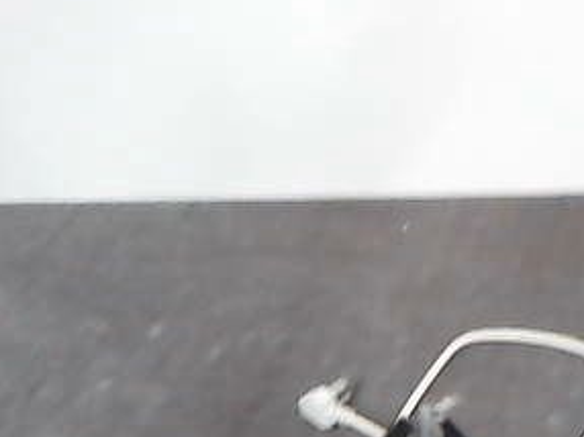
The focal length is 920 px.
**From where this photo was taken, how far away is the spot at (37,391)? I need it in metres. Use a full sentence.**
Seen from the camera, the spot at (37,391) lies at a depth of 0.910 m.

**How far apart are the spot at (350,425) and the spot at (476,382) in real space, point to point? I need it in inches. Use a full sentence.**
The straight-line distance between the spot at (350,425) and the spot at (476,382) is 4.3 in.

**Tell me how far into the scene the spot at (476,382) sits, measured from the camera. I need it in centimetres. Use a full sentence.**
The distance from the camera to the spot at (476,382) is 73.5 cm.

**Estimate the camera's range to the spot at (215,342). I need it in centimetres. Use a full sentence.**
The estimated depth of the spot at (215,342) from the camera is 87.9 cm.

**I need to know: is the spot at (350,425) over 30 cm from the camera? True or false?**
True.

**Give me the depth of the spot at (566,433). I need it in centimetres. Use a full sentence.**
In this image, the depth of the spot at (566,433) is roughly 66.9 cm.

